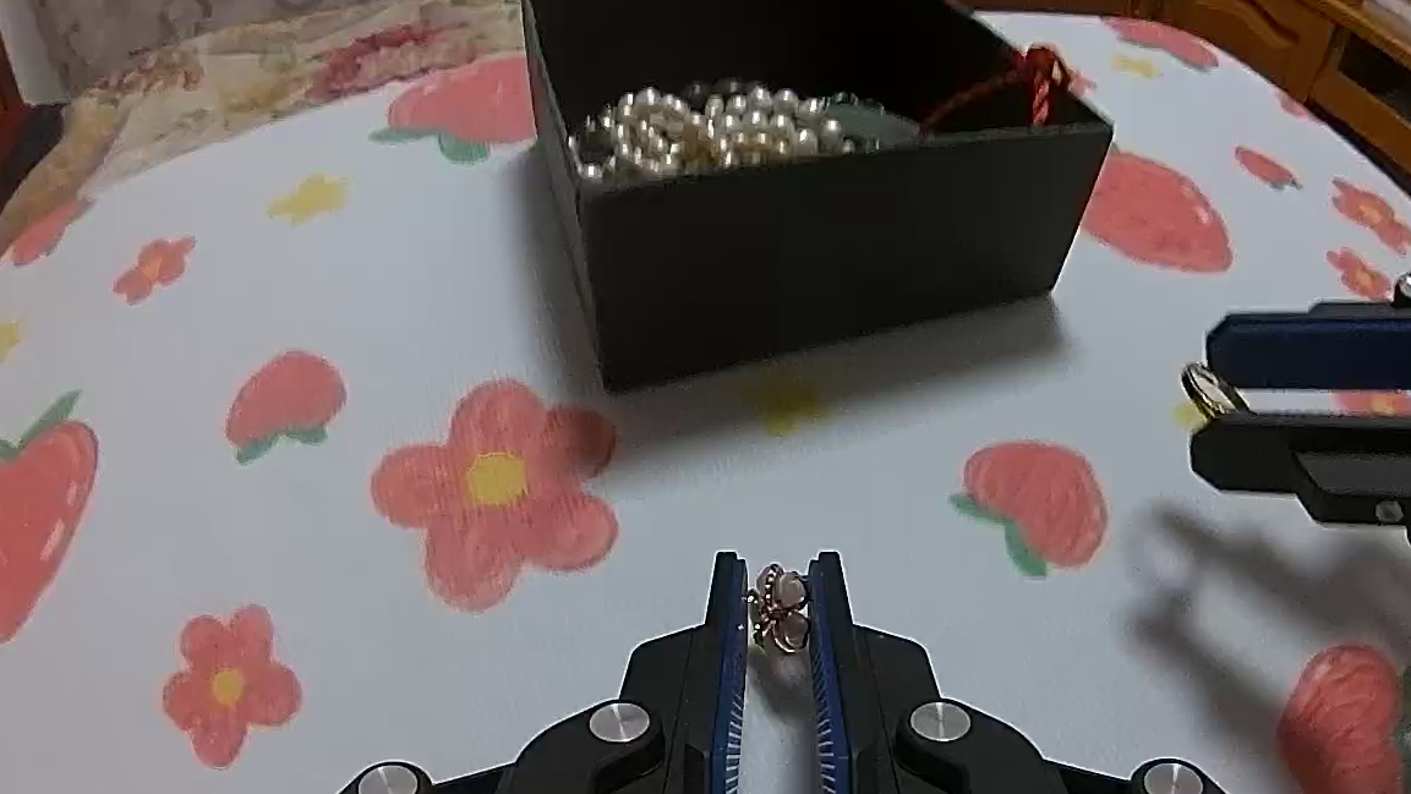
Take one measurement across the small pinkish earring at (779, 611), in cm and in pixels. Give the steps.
True span ~ 1.6 cm
Edge pixels: (779, 564), (779, 653)
Span in the image = 653 - 564 = 89 px
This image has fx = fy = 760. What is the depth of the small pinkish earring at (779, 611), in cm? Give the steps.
Distance from the camera = focal length * true span / span in the image = 760 * 1.6 / 89 = 13.7 cm
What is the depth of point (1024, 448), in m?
0.170
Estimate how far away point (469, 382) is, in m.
0.171
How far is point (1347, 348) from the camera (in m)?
0.118
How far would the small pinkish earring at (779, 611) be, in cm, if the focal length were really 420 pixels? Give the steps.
Distance from the camera = focal length * true span / span in the image = 420 * 1.6 / 89 = 7.6 cm
